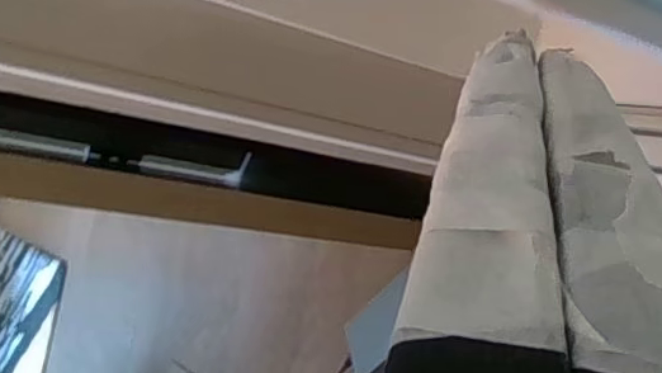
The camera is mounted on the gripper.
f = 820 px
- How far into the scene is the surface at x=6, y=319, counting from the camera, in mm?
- 3204 millimeters.
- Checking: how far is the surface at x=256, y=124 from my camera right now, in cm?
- 93.2 centimeters.
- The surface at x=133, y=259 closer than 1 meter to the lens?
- No.
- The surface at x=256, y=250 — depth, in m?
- It's 1.763 meters away.
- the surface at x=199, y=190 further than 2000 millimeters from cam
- No.
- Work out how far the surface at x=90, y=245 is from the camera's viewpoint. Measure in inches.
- Estimated at 103.7 inches.
